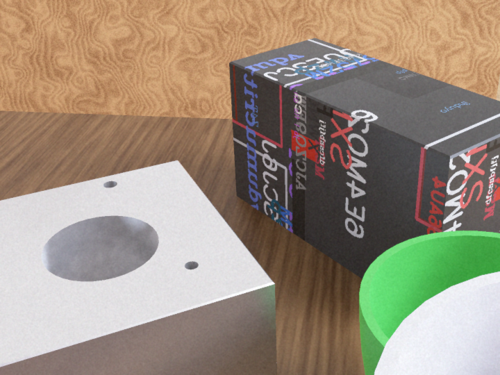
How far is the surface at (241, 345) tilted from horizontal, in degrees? 90°.
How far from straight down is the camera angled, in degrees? 61°.
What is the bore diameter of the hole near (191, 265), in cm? 0.5cm.
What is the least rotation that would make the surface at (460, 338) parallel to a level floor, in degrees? 83°.
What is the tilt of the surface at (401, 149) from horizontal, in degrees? 90°.
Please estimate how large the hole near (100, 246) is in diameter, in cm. 4.1cm.
